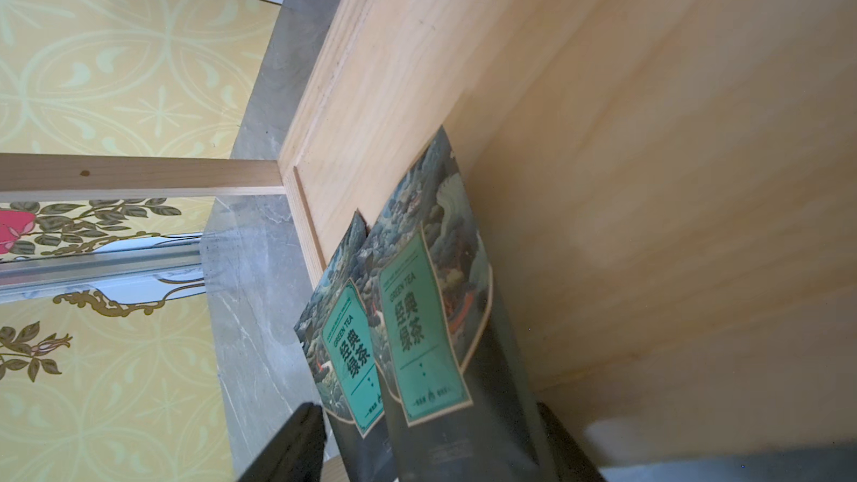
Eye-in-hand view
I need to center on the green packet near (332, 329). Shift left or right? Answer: Left
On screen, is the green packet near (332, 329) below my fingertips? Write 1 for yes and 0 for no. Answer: 0
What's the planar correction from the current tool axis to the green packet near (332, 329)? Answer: 4.1 centimeters left, 3.3 centimeters down
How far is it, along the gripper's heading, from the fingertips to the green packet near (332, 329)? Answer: 6.8 centimeters
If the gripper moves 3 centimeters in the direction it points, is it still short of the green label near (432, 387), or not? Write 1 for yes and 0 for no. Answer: 0
